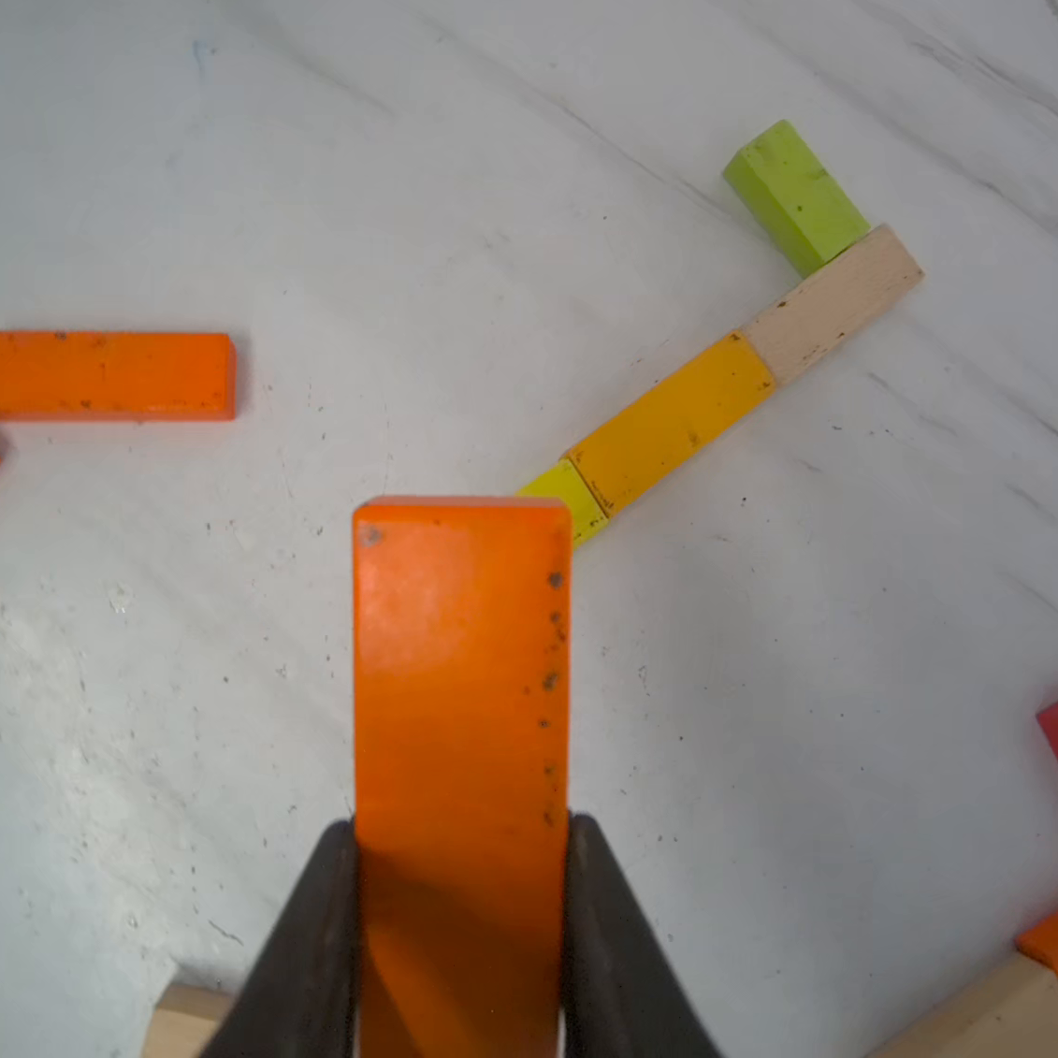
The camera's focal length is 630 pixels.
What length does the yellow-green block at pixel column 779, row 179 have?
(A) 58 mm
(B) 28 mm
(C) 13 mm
(A)
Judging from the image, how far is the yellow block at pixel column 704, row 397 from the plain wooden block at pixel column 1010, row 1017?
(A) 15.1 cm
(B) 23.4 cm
(B)
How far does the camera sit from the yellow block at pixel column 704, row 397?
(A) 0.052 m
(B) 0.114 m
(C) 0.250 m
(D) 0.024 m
(C)
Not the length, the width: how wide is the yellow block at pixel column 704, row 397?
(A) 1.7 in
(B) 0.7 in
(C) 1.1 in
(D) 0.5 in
(C)
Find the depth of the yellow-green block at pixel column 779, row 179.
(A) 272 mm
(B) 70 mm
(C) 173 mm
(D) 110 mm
(A)
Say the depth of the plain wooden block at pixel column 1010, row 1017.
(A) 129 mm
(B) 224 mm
(B)
